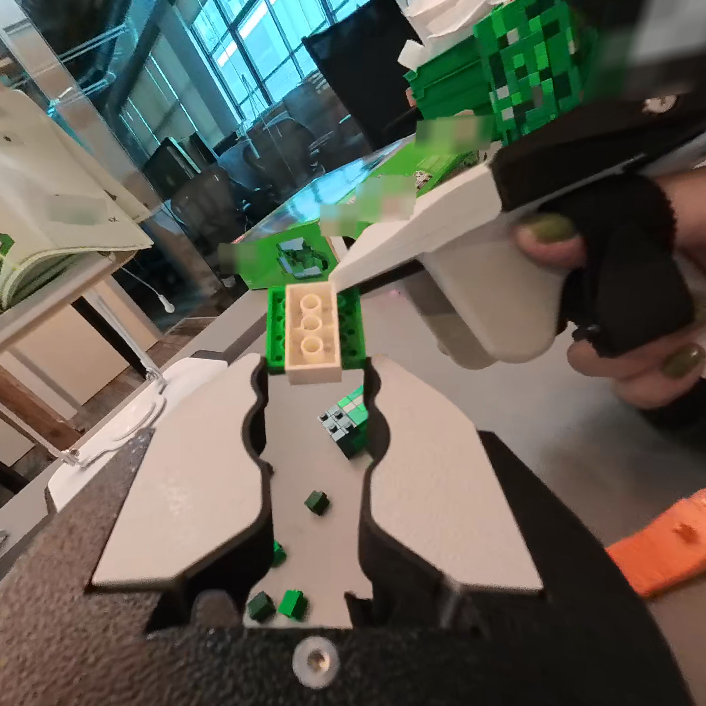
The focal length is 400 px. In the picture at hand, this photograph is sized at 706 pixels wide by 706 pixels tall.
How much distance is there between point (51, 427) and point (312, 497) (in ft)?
8.033

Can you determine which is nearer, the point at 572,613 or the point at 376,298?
the point at 572,613

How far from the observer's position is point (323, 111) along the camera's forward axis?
3656mm

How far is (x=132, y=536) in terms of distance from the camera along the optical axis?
0.062 meters

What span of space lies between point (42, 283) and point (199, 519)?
0.399 metres

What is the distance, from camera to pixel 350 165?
62.4 centimetres

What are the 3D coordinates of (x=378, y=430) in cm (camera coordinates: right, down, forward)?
(0.6, 2.0, 9.9)

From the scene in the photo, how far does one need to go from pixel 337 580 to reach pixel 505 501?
129 mm

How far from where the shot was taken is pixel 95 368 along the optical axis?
3298 mm

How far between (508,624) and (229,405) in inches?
2.87

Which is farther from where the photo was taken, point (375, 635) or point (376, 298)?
point (376, 298)

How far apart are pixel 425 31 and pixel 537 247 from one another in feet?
1.977

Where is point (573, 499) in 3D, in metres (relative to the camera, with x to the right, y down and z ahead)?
(0.086, 0.059, 0.161)

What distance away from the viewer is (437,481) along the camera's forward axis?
8.0 centimetres

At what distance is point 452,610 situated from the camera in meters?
0.063

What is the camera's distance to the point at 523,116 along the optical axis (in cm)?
36.1

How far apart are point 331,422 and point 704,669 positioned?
0.176m

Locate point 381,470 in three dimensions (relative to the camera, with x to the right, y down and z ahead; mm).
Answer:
(6, 25, 82)

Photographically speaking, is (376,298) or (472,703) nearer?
(472,703)

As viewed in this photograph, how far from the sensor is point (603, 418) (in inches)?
7.27

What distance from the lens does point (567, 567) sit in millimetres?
66
